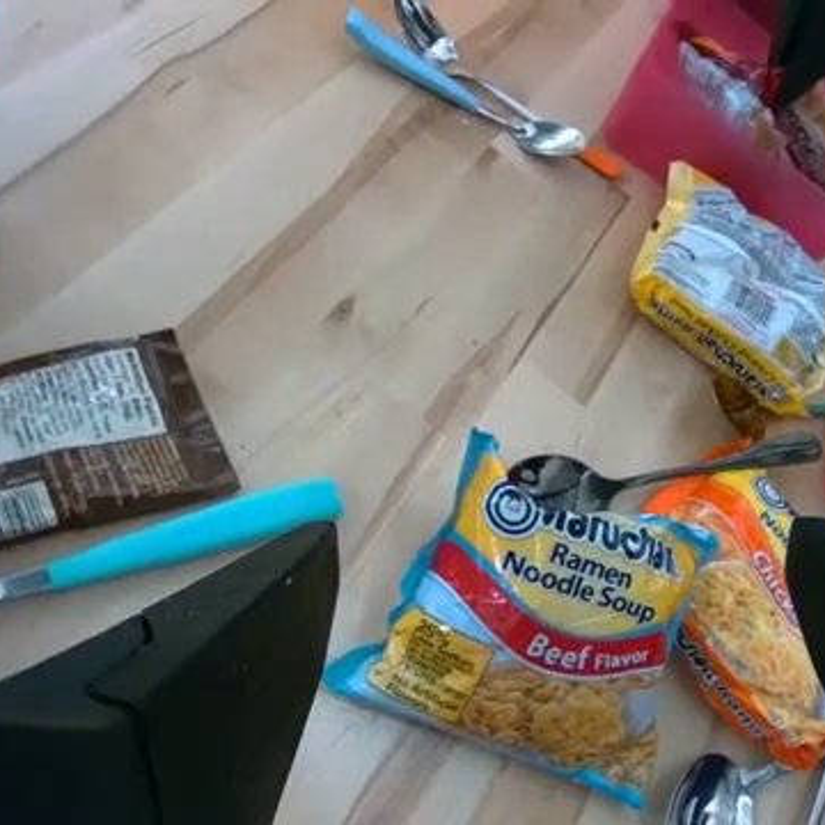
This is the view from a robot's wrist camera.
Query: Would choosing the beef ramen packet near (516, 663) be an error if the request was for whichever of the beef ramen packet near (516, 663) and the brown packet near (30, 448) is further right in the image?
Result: No
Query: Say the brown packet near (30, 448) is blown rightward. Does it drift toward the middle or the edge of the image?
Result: The middle
